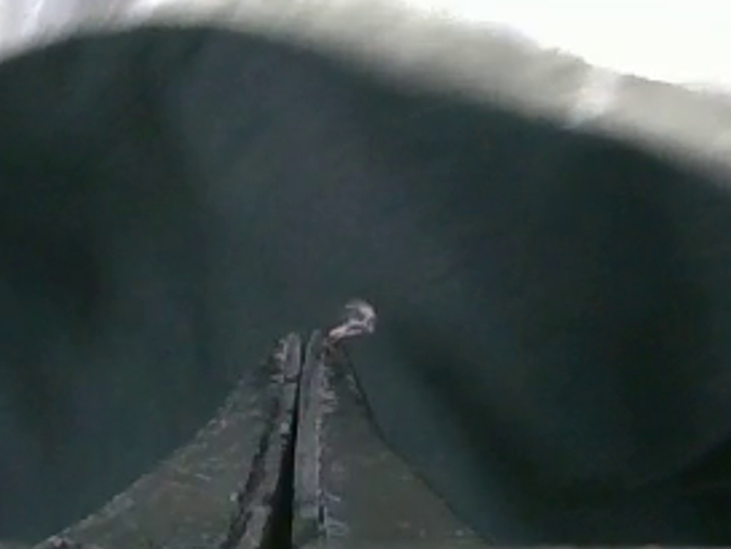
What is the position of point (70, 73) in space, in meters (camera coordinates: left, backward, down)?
(0.075, -0.266, -0.051)

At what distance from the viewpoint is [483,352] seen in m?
0.181

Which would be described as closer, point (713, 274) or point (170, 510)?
point (170, 510)

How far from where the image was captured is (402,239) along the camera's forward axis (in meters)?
0.195

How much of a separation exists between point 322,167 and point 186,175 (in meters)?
0.047

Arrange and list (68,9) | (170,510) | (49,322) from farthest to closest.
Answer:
1. (68,9)
2. (49,322)
3. (170,510)

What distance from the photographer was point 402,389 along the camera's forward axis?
0.193 m

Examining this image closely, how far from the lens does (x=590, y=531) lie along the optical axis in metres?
0.170

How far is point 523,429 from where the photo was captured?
177mm

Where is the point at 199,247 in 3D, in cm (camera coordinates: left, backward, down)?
(3.8, -24.4, -0.6)

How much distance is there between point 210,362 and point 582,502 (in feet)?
0.346

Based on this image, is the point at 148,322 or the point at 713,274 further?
the point at 148,322

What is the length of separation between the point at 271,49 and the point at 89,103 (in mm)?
61

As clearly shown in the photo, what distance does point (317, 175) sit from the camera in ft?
0.698

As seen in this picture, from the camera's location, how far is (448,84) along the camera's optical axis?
8.05 inches

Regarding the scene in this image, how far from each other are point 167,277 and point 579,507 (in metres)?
0.123

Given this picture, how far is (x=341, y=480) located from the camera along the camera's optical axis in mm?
94

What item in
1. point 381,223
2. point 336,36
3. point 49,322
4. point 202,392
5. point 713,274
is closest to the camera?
point 713,274

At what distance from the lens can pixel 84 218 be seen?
0.272 metres

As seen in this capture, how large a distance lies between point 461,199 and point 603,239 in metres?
0.028

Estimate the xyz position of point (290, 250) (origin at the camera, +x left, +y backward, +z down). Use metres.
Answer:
(0.016, -0.219, -0.005)

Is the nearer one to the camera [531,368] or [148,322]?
[531,368]

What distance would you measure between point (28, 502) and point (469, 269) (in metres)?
0.179
